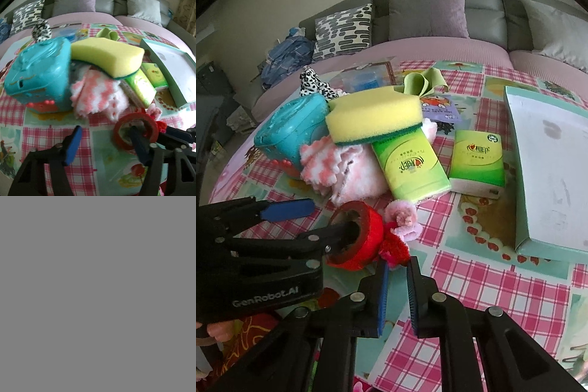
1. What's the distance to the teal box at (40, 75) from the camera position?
62 mm
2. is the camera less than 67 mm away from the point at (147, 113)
no
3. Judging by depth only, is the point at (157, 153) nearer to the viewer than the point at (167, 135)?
yes
